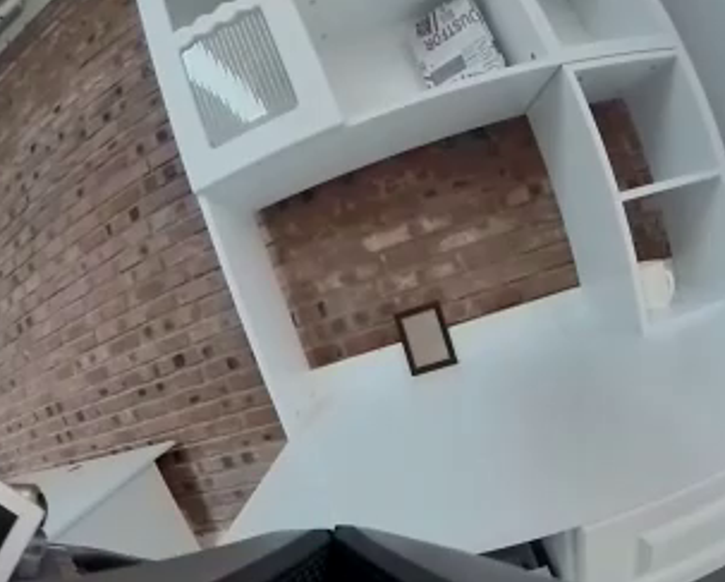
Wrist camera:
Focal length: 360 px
What's the distance from my viewpoint to the spot at <283, 293>? 94.4 cm
What's the depth of the spot at <613, 111> in this frame? 82.5 cm
What's the distance from my viewpoint to the spot at <56, 417>? 105.5 cm
Estimate how far from the lens the spot at <269, 192> is. 79.5 cm
Between the spot at <522, 496> and the spot at <553, 346>, which is further from where the shot was taken? the spot at <553, 346>
What depth does the camera see the spot at <34, 434> at? 107.7 cm
I need the actual distance from the spot at <283, 293> to the spot at <522, 496>, not the on-screen one. 76.6 cm
how far is the spot at <613, 111> from the spot at <553, 346> in real life 65.9 cm
